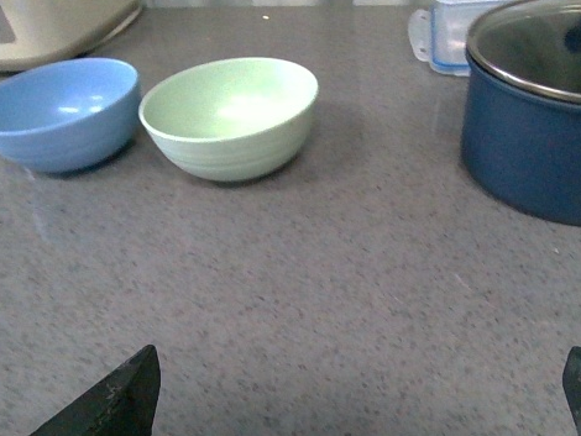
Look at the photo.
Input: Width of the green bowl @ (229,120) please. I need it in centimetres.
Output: Probably around 12.1 cm.
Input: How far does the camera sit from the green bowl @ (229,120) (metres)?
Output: Its depth is about 0.413 m.
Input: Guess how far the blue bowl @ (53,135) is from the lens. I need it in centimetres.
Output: 35.0 cm from the camera.
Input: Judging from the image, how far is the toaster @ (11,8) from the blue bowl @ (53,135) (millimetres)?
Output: 265 mm or so.
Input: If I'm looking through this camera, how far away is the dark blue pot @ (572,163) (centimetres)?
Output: Close to 27.3 cm.
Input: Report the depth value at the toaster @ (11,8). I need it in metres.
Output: Maybe 0.508 m.
